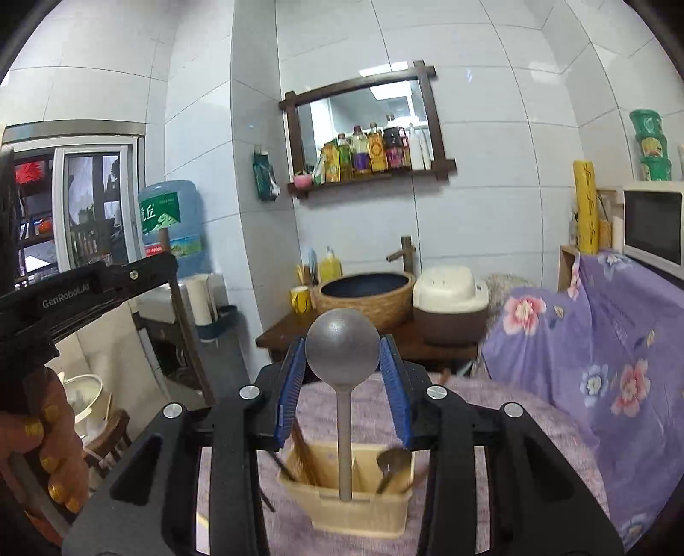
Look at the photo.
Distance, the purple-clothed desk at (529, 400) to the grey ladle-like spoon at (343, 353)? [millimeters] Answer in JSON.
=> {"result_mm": 535}
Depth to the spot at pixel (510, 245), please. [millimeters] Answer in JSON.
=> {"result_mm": 993}
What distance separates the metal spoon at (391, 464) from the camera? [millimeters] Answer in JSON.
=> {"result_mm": 231}
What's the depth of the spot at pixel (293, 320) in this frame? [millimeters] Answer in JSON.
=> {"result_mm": 1131}
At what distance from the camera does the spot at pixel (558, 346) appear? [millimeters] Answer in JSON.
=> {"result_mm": 552}
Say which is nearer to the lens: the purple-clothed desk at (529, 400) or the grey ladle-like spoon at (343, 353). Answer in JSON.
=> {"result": "grey ladle-like spoon"}
